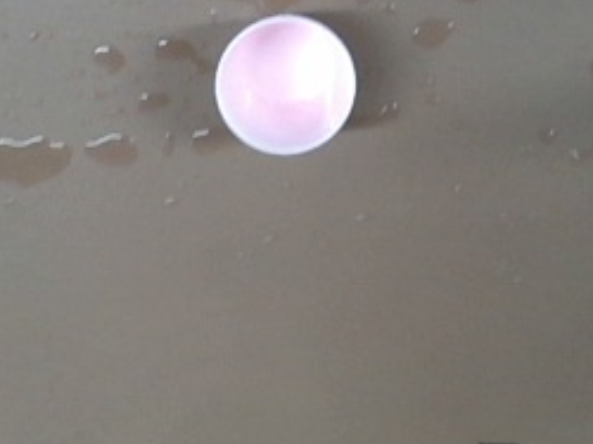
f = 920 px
[INFO] the pink cup located at (285, 79) depth from viewpoint: 54.3 centimetres
[INFO] estimated width of the pink cup located at (285, 79): 7.9 centimetres
